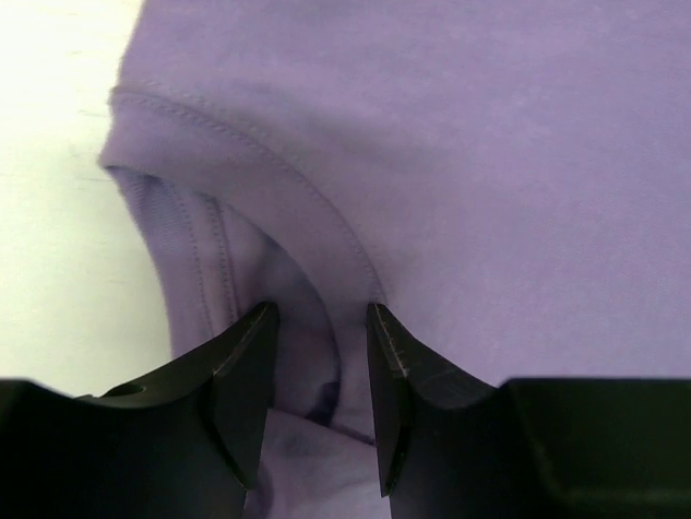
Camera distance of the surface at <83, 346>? ~15.1 cm
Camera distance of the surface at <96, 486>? ~4.6 cm
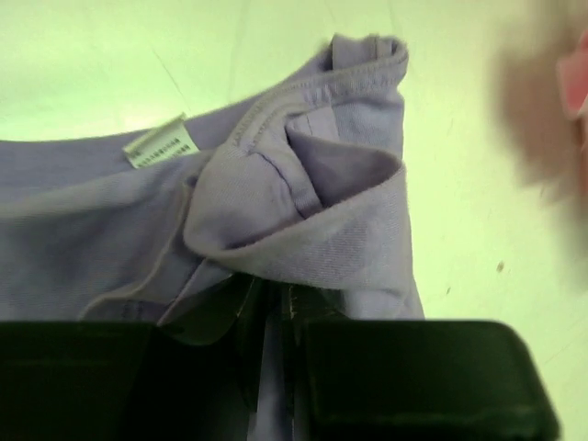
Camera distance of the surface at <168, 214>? ~13.3 cm
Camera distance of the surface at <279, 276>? ~11.0 cm
